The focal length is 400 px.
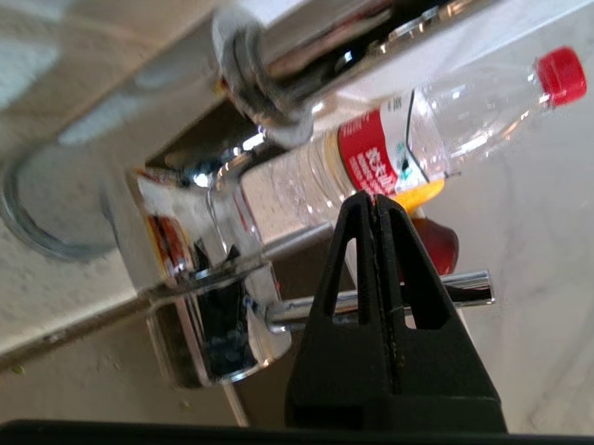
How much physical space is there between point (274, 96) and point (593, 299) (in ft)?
1.46

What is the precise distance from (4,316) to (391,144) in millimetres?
210

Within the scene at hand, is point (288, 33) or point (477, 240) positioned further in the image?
point (477, 240)

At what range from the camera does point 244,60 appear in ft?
0.36

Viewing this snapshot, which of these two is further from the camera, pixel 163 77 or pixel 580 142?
pixel 580 142

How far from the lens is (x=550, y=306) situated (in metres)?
0.42

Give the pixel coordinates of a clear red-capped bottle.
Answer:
(432, 135)

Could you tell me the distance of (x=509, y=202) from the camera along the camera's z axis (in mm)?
420

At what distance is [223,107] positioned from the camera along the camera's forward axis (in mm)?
113

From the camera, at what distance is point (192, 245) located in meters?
0.13

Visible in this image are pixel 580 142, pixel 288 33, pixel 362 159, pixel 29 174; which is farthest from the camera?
pixel 580 142

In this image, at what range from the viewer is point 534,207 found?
409mm

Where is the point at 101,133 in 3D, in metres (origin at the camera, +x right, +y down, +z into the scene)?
(-0.064, -0.029, 0.137)

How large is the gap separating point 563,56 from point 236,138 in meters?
0.21

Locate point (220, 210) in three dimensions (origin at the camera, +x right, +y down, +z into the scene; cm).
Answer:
(-2.6, -0.4, 13.8)

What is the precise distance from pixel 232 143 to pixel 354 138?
16.2cm

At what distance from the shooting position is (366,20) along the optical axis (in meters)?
0.10

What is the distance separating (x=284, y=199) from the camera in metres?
0.30

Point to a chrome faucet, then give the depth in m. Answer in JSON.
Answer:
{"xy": [209, 266], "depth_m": 0.133}
